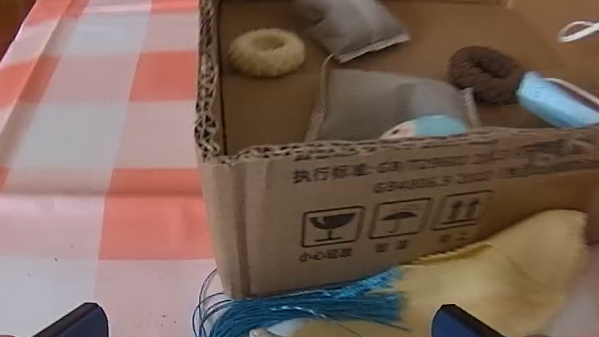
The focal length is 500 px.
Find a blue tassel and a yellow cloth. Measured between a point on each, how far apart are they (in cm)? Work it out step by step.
Blue tassel: pixel (221, 319), depth: about 18.3 cm
Yellow cloth: pixel (511, 279), depth: about 16.8 cm
Difference across the image: about 10.8 cm
Depth difference = 18.3 - 16.8 = 1.5 cm
Distance = sqrt(difference across the image^2 + depth difference^2) = sqrt(10.8^2 + 1.5^2) = 10.9 cm
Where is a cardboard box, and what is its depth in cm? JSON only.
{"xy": [296, 213], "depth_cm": 15.7}
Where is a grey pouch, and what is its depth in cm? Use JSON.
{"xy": [351, 25], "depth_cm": 28.5}
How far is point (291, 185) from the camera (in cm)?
14.8
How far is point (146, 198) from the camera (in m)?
0.228
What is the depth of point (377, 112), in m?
0.222
